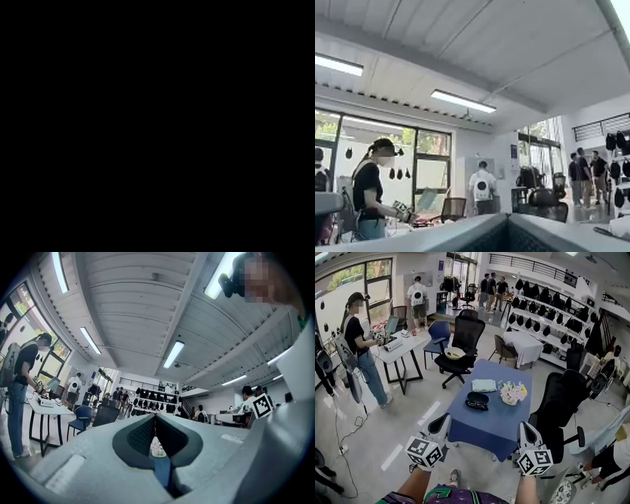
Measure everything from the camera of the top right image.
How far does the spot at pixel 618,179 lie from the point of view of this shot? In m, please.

about 2.01 metres

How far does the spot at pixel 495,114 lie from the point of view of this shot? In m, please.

about 4.48 metres

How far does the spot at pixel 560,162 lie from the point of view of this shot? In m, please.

about 6.57 metres

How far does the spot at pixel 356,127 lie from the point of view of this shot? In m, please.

about 3.79 metres

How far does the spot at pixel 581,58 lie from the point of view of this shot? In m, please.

about 2.24 metres

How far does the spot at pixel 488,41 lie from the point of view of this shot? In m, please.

about 2.14 metres

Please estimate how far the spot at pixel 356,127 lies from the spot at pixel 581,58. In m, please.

about 4.56 metres

